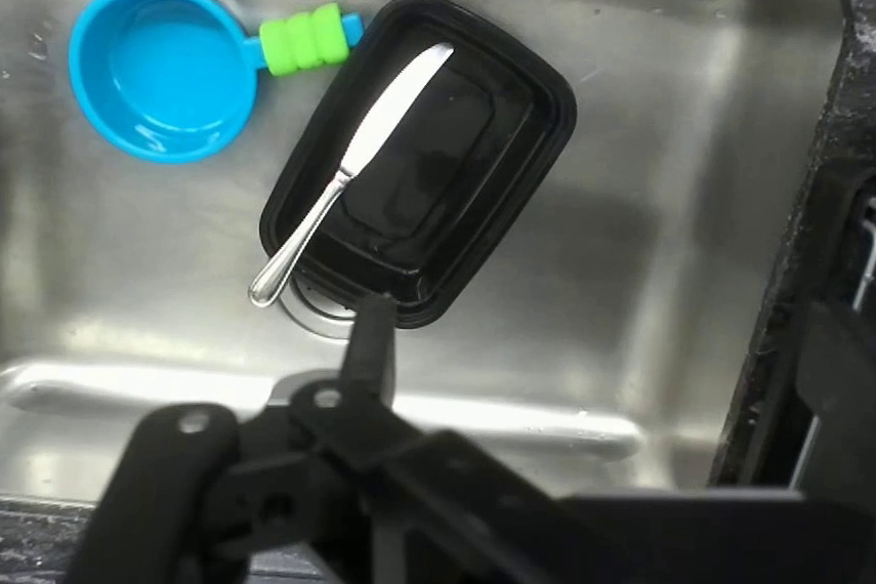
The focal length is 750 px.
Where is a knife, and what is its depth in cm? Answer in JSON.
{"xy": [389, 109], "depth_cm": 53.4}
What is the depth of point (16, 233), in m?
0.559
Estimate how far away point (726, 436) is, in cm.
48.6
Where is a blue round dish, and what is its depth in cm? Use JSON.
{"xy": [162, 57], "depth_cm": 51.1}
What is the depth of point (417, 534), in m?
0.093
